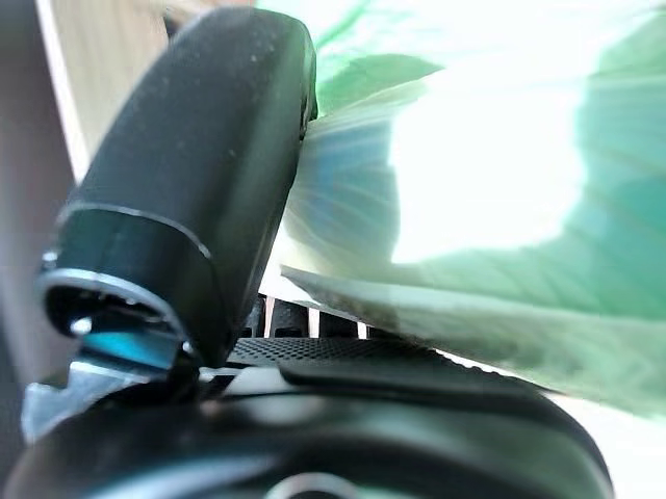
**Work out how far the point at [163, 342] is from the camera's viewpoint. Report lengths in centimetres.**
4.8cm

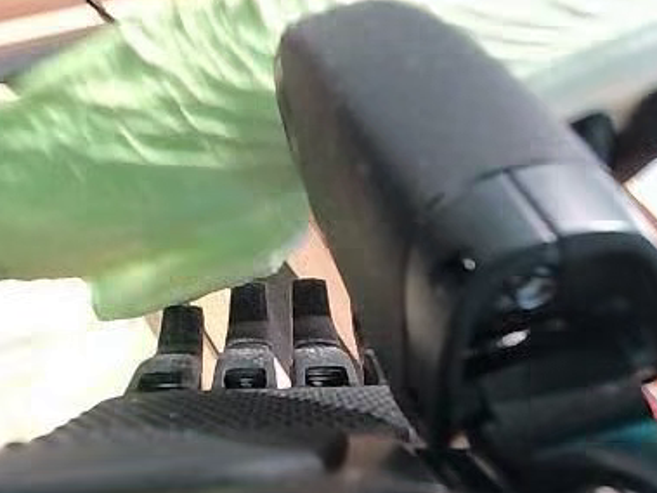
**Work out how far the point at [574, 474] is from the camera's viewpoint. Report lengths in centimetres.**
5.4cm

